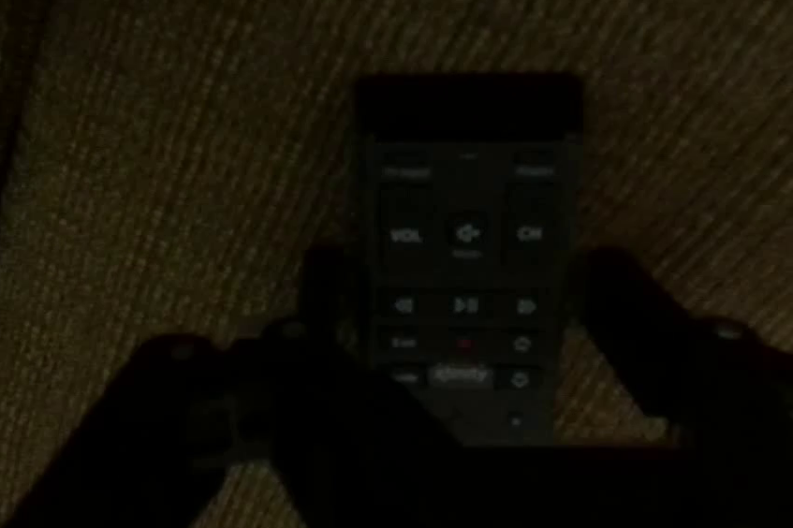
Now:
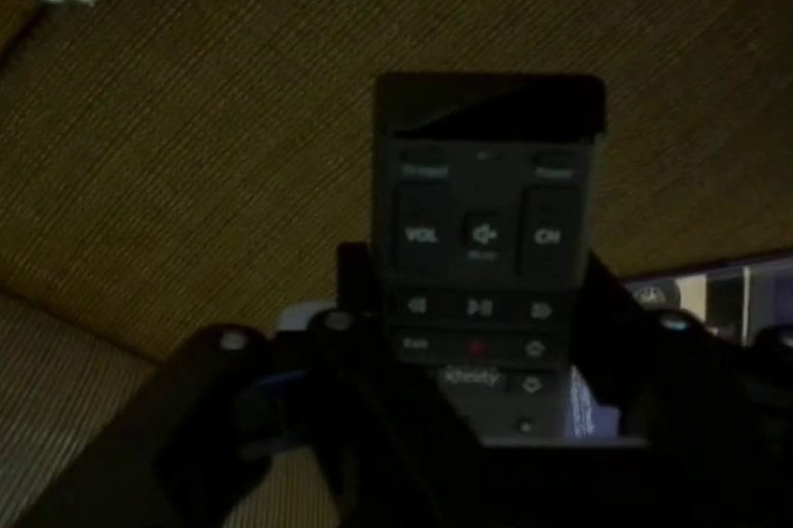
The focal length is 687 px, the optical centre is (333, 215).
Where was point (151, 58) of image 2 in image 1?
[223, 147]
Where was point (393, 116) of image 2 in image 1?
moved
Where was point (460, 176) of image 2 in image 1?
moved
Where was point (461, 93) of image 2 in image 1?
moved
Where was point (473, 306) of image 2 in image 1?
moved
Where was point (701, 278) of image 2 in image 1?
out of view
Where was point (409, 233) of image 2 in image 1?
moved
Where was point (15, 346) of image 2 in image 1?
out of view
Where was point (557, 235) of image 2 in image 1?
moved
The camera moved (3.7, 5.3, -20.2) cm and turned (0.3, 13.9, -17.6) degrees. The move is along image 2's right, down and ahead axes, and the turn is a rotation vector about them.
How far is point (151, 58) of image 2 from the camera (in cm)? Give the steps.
Same point in image 1: (223, 147)
Lens distortion: small
With the camera's turn undone = (223, 147) rotated by (-0.3, -13.9, 17.6) degrees = (72, 87)
Parallax in x = 72 - 151 = -79 px
Pixels from centre = 72 - 333 = -261 px
Depth = (focal length · move right - pixels from centre · move ahead) / parallax = (687 · 3.7 - (-261) · (-20.2)) / (-79) = (2541.9 - 5272.2) / (-79) = -2730.3 / (-79) = 34.6 cm
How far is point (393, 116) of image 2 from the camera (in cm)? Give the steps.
Same point in image 1: it moved, so can't triangulate
Depth ≈ 13.3 cm
